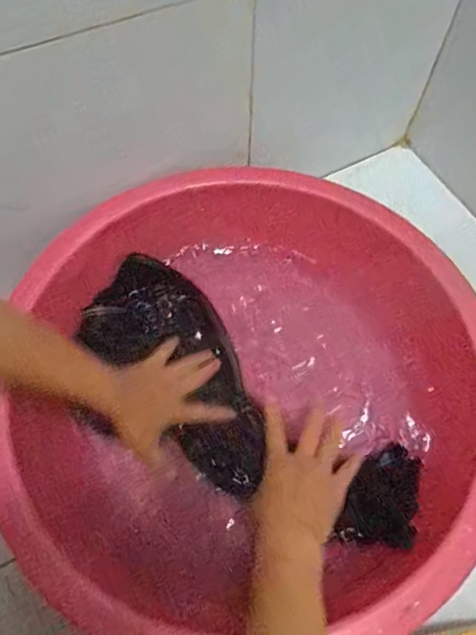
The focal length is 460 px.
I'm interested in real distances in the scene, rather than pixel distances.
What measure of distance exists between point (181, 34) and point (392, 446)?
1.595ft

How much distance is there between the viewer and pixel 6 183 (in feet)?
1.607

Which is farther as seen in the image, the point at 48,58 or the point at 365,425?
the point at 365,425

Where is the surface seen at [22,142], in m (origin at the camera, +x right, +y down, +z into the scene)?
(-0.219, -0.177, 0.463)

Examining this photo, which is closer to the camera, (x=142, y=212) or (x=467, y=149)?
(x=142, y=212)

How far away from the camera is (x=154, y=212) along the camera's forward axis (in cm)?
58.1

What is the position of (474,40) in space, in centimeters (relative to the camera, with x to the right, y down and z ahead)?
(32.9, -38.4, 63.2)

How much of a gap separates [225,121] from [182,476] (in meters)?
0.420

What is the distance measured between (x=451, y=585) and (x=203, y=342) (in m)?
0.360

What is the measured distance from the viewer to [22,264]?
0.564m

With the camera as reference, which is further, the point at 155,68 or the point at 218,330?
the point at 218,330

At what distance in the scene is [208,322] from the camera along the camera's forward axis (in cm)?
61.1

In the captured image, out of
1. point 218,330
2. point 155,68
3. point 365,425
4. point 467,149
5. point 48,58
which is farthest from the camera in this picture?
point 467,149

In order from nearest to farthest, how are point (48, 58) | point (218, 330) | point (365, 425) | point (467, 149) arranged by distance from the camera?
point (48, 58) → point (365, 425) → point (218, 330) → point (467, 149)

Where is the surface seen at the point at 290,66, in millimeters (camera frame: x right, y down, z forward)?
(64, -306, 555)

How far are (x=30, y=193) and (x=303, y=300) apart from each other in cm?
35.6

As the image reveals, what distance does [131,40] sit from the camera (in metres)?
0.429

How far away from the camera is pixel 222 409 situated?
537mm

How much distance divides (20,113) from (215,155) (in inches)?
9.50

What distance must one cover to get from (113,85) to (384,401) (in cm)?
45.6

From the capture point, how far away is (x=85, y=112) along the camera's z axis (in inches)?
18.35

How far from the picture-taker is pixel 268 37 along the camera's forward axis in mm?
514

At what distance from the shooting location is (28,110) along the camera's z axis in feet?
1.448
